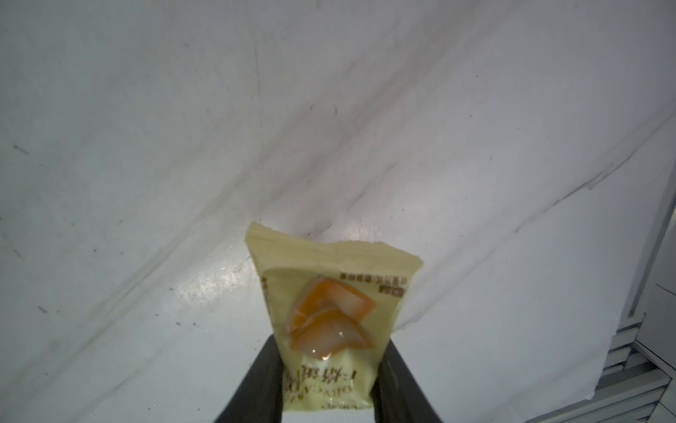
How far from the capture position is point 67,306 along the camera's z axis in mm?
124

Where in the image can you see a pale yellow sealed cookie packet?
(329, 293)

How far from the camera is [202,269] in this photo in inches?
4.98

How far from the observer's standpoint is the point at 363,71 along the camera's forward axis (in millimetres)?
105

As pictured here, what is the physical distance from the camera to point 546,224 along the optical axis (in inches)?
5.90

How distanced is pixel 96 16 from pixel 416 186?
0.15 m

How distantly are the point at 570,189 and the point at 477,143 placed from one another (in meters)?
0.07

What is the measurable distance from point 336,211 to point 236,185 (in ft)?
0.17

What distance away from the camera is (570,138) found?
5.16 inches

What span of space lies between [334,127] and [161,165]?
0.08 meters

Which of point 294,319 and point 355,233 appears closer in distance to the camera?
point 294,319

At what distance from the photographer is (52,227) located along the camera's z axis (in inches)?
4.26

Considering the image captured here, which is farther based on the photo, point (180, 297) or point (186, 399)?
point (186, 399)

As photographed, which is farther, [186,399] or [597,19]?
[186,399]

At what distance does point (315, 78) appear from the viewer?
103mm

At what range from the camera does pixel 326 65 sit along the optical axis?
102 mm

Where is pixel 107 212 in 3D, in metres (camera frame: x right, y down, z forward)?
(-0.104, 0.000, 0.109)

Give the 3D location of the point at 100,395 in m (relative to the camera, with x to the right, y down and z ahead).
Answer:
(-0.147, 0.108, 0.150)
